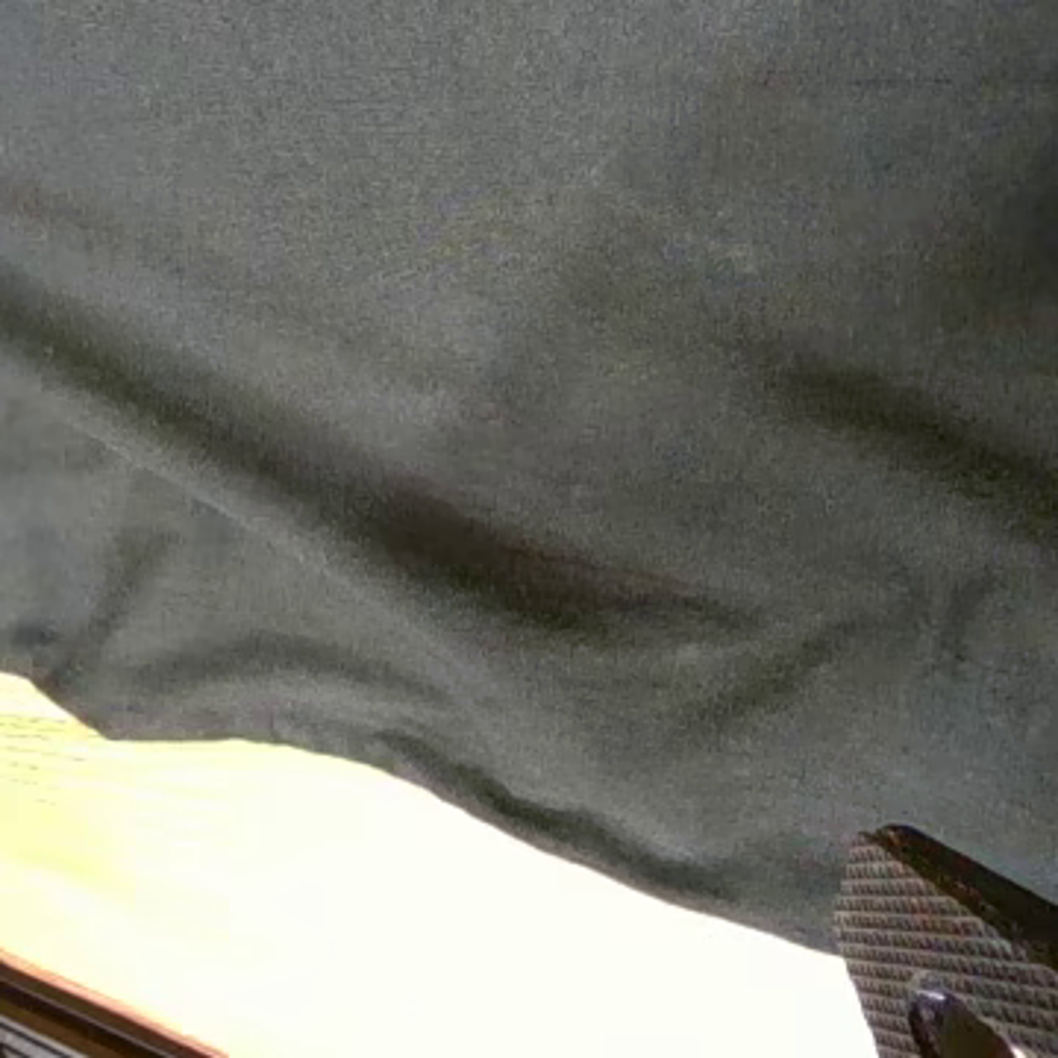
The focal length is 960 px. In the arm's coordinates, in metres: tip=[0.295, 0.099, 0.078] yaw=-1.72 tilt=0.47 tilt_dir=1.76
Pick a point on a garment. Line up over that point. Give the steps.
Garment: at (630, 415)
Spot straight below the gripper: (635, 477)
Gap right in the picture ≈ -0.003 m
Gap up in the picture ≈ 0.011 m
Picture right, in the arm's axes = (cos(yaw), sin(yaw)) = (cos(-1.72), sin(-1.72)) = (-0.149, -0.989)
Picture up, in the arm's axes = (-sin(yaw), cos(yaw)) = (0.989, -0.149)
Move = gap right × picture right + gap up × picture up = -0.003 × (-0.149, -0.989) + 0.011 × (0.989, -0.149) = (0.011, 0.001) m
Goal = tip + move = (0.295, 0.099) + (0.011, 0.001) = (0.306, 0.100) m
Length of the move = √(0.011² + 0.001²) = 0.011 m
Lined up before moving (within 0.02 m)? 0.011 < 0.02, so yes
